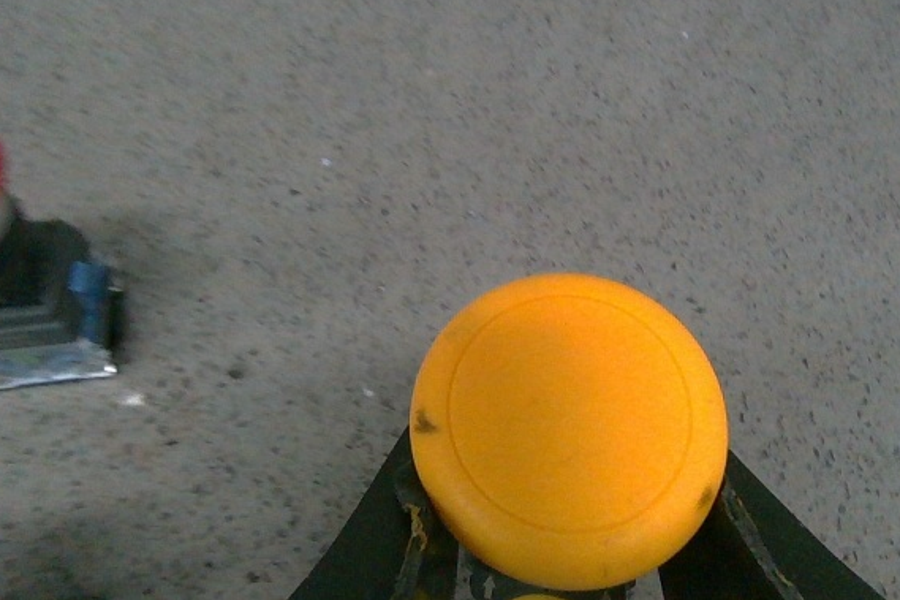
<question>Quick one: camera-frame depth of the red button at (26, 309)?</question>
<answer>13.9 centimetres</answer>
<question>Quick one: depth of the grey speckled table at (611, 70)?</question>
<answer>26.6 centimetres</answer>
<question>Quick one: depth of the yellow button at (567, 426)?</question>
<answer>7.1 centimetres</answer>
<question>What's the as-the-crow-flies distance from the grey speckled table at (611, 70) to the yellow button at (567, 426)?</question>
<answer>22.4 centimetres</answer>
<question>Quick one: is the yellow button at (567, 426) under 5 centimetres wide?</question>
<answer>yes</answer>
